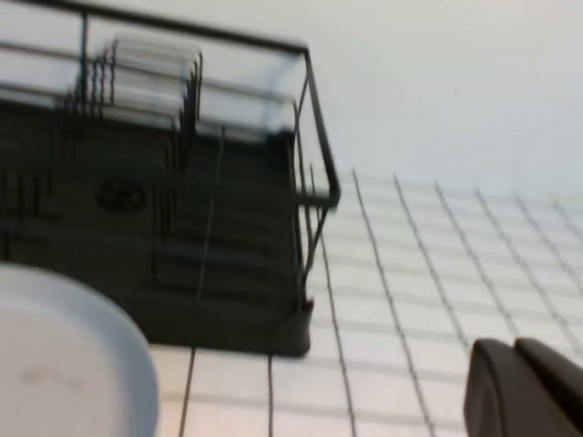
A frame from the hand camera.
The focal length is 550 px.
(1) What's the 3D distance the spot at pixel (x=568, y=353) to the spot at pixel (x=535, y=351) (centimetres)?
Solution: I'd say 36.6 centimeters.
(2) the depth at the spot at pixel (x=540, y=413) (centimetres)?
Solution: It's roughly 8.4 centimeters from the lens.
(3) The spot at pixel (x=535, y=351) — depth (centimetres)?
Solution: Estimated at 10.5 centimeters.
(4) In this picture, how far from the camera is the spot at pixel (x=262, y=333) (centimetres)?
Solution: Depth: 34.7 centimeters.
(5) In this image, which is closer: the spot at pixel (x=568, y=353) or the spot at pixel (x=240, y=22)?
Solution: It's the spot at pixel (x=568, y=353).
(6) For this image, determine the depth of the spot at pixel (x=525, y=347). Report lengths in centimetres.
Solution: It's about 10.7 centimeters away.
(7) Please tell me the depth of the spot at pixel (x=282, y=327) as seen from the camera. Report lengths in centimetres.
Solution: Looks like 34.8 centimeters.
